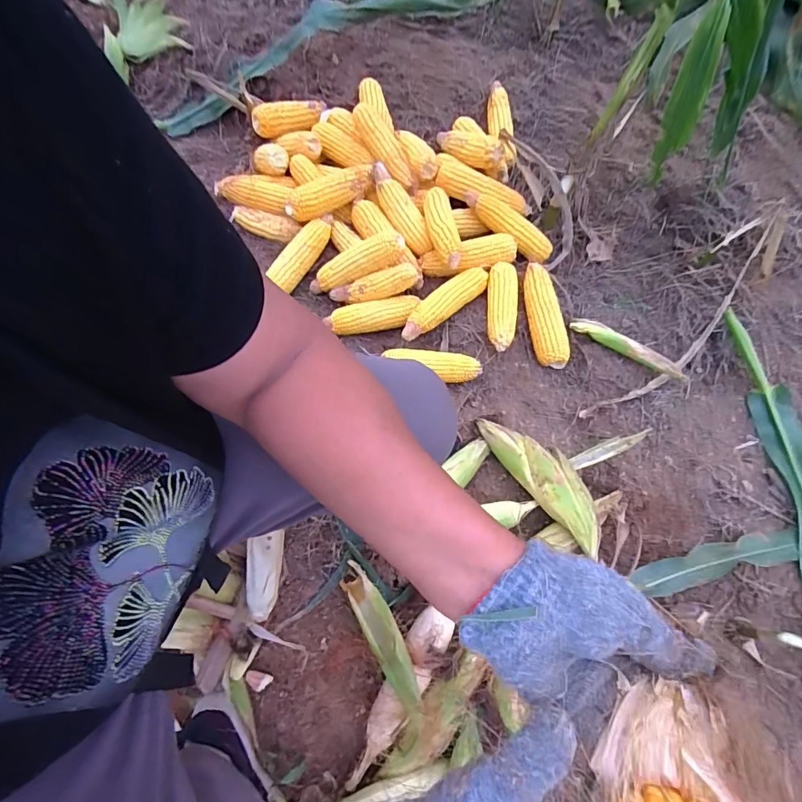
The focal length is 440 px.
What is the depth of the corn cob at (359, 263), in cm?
85.0
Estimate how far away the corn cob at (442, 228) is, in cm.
87.1
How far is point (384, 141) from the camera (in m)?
0.903
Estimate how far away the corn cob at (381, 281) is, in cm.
85.4
